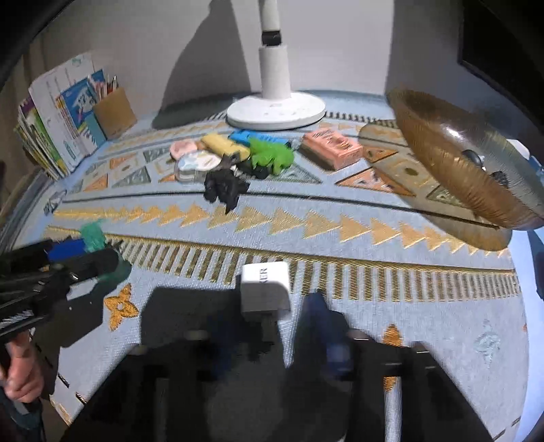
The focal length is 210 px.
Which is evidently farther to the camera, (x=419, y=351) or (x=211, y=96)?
(x=211, y=96)

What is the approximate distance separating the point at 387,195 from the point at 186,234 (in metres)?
0.18

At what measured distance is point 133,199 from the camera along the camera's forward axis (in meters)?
0.20

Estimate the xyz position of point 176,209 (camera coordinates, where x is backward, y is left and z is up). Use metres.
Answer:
(-0.186, 0.095, 0.030)

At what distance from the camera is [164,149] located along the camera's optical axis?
268mm

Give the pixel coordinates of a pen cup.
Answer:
(114, 112)

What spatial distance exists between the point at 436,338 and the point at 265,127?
0.951ft

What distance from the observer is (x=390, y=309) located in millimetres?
117

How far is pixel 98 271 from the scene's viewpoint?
0.11 metres

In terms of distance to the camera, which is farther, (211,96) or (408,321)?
(211,96)

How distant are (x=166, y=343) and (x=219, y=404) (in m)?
0.05

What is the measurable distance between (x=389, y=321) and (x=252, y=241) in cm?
11.3

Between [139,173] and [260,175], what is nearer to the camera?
[260,175]

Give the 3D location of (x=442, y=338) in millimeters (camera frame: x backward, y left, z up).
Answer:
(-98, -116, -67)

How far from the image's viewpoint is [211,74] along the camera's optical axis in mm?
322

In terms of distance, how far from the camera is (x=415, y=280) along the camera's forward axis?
0.13 meters

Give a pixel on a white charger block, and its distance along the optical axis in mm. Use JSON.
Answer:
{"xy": [265, 290], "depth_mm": 107}

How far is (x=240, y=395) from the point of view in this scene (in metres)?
0.10

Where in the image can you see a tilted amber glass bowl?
(452,160)

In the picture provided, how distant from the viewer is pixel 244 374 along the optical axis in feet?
0.34
